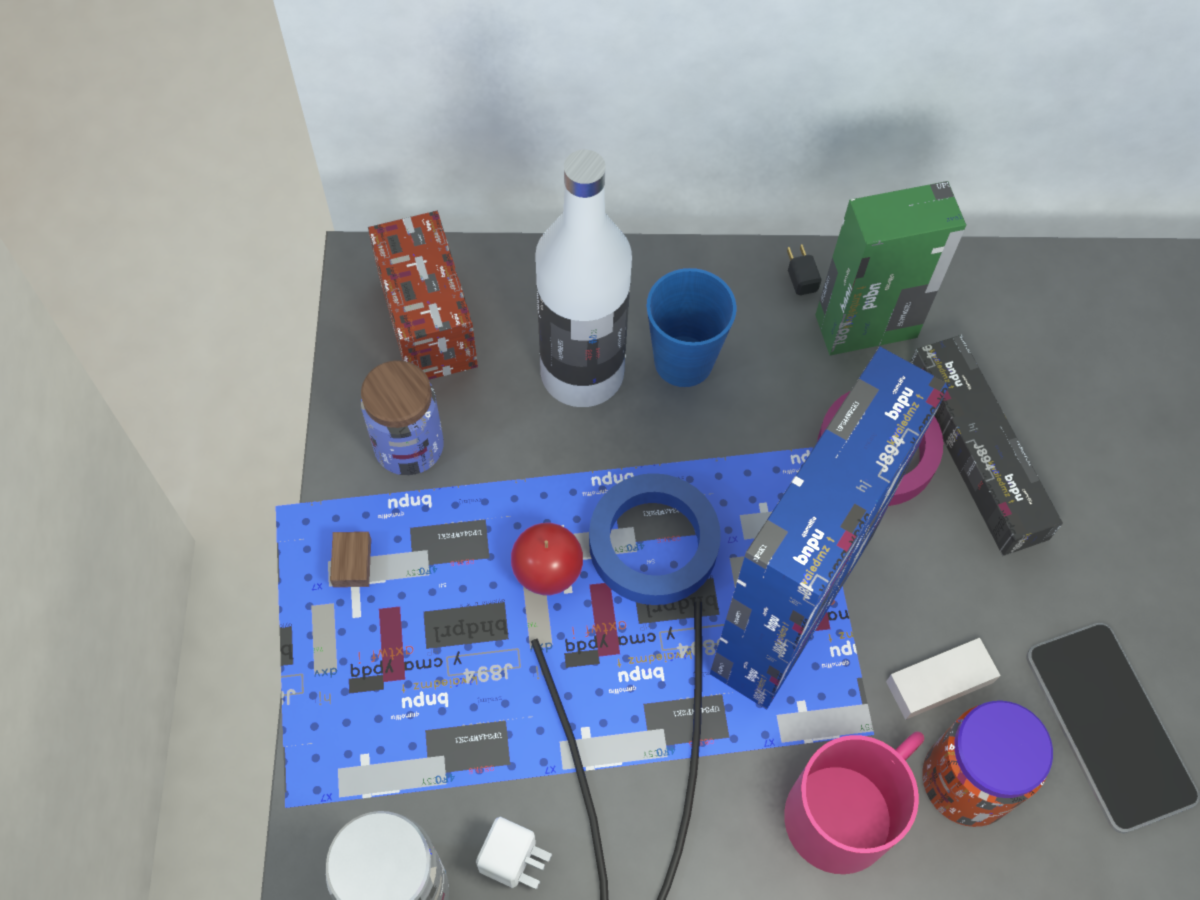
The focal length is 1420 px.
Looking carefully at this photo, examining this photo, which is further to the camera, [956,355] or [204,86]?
[204,86]

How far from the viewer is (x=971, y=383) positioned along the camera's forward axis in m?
1.24

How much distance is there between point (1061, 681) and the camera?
1.16m

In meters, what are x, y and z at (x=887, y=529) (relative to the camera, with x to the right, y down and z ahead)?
(0.248, 0.068, 1.222)

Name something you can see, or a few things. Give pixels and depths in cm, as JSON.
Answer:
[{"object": "plug", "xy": [804, 273], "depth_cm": 130.6}, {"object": "box", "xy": [424, 294], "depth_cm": 122.3}]

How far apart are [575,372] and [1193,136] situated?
62.3 cm

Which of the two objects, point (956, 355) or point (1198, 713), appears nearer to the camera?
point (1198, 713)

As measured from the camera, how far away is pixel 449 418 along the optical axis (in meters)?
1.26

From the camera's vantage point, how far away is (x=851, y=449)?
0.95 m

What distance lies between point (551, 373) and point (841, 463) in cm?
36.3

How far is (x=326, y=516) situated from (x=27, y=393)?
430mm

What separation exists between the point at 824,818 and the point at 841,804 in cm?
1.8

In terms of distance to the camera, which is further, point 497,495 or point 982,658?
point 497,495

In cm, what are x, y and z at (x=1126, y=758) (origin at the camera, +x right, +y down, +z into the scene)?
(42.0, 24.6, 113.1)

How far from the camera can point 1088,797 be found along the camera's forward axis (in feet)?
3.69

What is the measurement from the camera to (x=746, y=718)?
3.766 feet

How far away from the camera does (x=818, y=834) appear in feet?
3.35

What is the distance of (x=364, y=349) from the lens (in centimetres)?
129.0
